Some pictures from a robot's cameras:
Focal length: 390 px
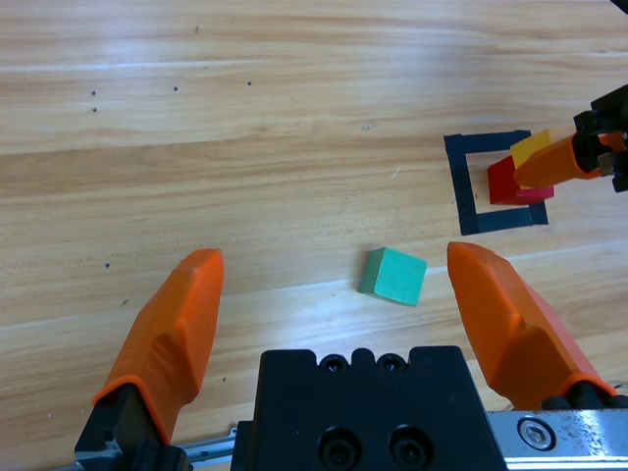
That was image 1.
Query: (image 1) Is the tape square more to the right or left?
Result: right
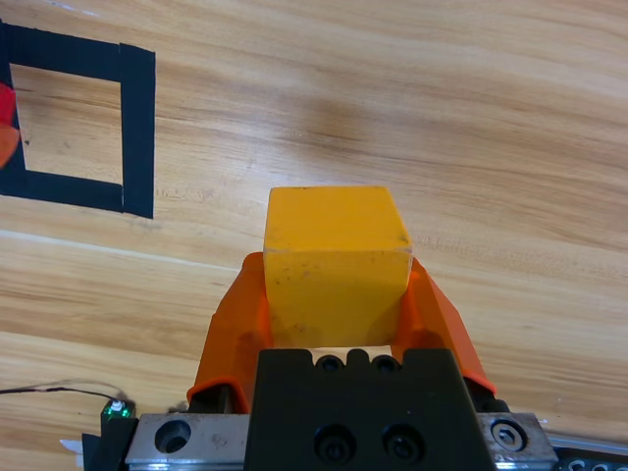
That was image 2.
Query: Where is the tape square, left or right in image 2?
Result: left
